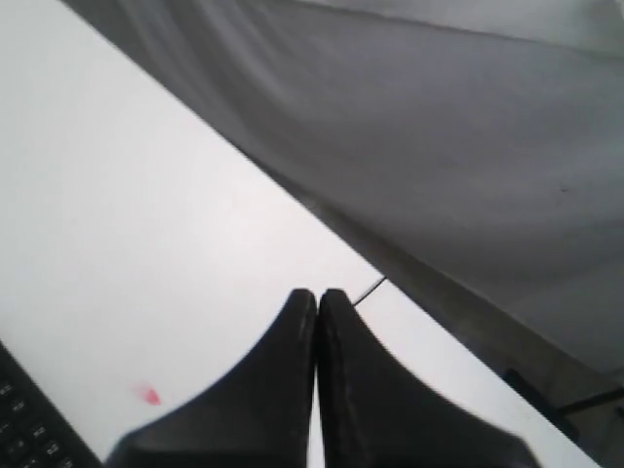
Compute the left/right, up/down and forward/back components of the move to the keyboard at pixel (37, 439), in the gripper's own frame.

23 cm to the left; 24 cm down; 21 cm forward

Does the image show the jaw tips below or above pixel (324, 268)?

below

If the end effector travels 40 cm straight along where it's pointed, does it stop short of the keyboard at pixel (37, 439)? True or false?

false

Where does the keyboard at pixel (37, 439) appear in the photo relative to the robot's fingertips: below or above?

below

